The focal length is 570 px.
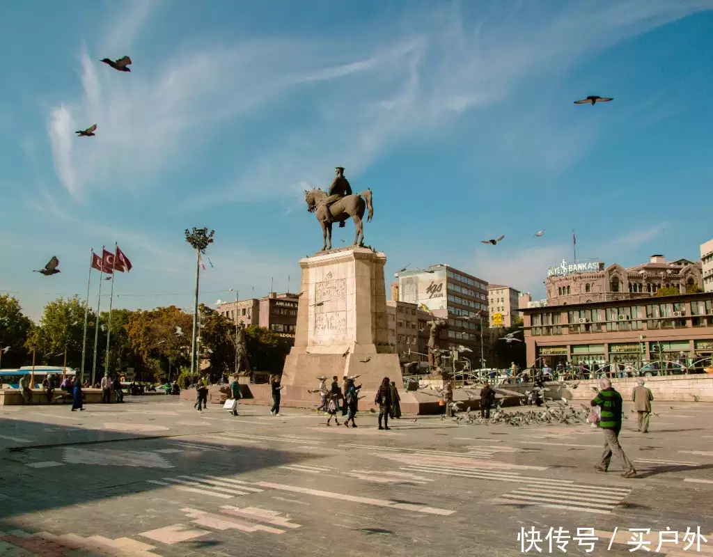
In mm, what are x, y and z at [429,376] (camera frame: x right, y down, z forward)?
(5315, 7146, 41688)

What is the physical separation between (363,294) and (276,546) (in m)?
20.9

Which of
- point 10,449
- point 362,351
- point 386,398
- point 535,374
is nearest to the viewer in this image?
point 10,449

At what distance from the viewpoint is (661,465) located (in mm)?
10875

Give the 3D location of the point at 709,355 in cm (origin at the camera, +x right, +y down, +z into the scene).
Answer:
(4353, 950, 7044)

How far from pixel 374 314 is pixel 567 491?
18722 millimetres

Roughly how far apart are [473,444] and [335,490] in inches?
261

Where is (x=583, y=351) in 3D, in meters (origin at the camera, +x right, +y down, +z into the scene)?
(31.34, 10.03, 78.69)

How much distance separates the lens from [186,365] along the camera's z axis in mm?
70062

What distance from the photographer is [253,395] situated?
30781 millimetres

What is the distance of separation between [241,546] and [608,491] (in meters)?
5.57

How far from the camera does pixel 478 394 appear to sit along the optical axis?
1226 inches

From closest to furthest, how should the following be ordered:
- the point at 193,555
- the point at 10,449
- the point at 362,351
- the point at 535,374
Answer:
the point at 193,555, the point at 10,449, the point at 362,351, the point at 535,374

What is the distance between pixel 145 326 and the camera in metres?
68.6

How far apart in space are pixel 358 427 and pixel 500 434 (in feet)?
15.8

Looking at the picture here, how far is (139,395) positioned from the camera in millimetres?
52125

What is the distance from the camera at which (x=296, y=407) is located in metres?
27.1

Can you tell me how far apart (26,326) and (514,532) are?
84442 millimetres

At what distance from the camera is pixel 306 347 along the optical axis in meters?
28.3

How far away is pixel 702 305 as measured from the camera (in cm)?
7125

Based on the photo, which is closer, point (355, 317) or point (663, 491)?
point (663, 491)

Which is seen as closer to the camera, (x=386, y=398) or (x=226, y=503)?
(x=226, y=503)

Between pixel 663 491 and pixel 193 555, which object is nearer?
pixel 193 555
